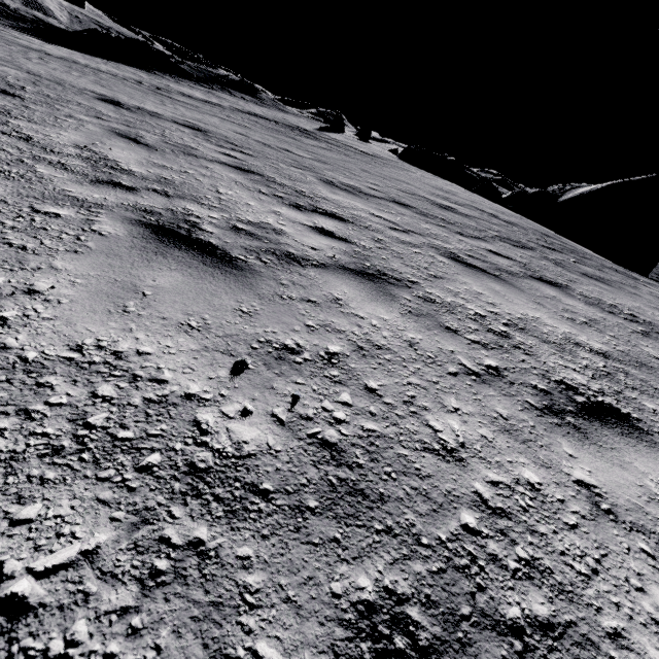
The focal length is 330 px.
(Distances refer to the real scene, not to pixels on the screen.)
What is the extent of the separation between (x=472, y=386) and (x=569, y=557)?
1.02 meters

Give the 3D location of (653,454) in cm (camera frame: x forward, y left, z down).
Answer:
(217, -213, 82)

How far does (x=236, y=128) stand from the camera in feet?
40.1

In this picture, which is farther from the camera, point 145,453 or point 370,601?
point 145,453

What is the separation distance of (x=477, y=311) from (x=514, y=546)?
8.29 feet

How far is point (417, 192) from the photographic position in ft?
38.6

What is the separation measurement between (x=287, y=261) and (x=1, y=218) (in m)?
1.99

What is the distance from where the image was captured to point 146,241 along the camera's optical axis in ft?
8.34

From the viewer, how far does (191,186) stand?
163 inches

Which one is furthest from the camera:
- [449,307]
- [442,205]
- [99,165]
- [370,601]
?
[442,205]

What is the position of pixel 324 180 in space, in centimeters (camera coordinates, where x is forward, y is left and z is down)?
(796, 11, -360)

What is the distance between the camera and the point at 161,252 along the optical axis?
246cm

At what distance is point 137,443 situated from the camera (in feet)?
3.93

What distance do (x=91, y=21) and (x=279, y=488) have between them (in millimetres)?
67941

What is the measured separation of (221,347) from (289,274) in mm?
1218

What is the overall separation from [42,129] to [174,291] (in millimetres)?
4269

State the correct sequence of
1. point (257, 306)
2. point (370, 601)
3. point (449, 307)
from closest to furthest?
point (370, 601) → point (257, 306) → point (449, 307)

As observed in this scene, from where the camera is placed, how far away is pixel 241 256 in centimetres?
283

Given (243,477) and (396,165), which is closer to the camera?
(243,477)

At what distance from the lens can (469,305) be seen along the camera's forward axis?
354 centimetres

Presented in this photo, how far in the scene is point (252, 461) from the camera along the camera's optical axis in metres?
1.27

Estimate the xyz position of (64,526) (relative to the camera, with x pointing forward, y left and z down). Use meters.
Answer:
(0.93, 0.75, 0.56)

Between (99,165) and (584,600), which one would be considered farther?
(99,165)
